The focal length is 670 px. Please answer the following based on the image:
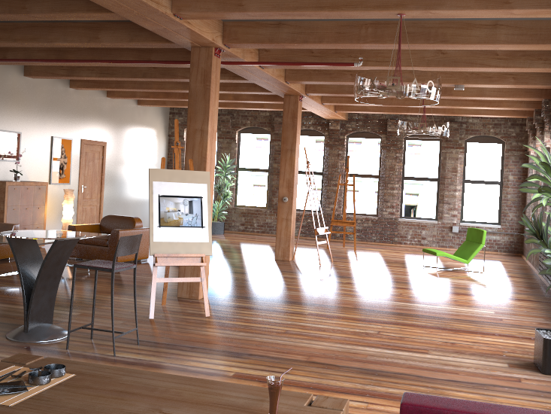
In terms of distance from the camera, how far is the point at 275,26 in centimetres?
782

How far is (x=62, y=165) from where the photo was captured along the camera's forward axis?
13509 mm

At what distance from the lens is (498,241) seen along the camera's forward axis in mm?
16004

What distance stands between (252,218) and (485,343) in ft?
37.3

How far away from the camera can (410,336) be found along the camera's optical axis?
6851 mm

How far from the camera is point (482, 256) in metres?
15.3

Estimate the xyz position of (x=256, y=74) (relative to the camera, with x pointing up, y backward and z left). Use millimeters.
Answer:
(2011, -10078, 286)

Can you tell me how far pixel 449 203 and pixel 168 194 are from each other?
1051cm

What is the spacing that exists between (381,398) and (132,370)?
2171 mm

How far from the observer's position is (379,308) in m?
8.28

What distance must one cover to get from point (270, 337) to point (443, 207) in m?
10.8

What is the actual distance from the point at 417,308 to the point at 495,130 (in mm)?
8885

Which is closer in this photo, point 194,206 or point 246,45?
point 194,206

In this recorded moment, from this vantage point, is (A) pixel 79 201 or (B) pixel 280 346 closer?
(B) pixel 280 346

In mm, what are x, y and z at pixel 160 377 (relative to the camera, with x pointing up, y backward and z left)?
(-819, -3257, 553)

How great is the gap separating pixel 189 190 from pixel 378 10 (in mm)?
2853

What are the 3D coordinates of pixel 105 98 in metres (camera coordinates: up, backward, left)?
(2.45, -14.96, 3.82)

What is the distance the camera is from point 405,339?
668cm

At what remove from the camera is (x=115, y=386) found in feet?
10.1

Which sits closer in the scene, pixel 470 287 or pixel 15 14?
pixel 15 14

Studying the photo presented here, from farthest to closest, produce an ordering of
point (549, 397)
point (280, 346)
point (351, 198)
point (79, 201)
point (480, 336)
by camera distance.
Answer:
1. point (351, 198)
2. point (79, 201)
3. point (480, 336)
4. point (280, 346)
5. point (549, 397)

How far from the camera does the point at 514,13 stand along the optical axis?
586 cm

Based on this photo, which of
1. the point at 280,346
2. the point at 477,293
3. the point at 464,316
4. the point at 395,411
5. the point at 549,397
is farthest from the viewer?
the point at 477,293
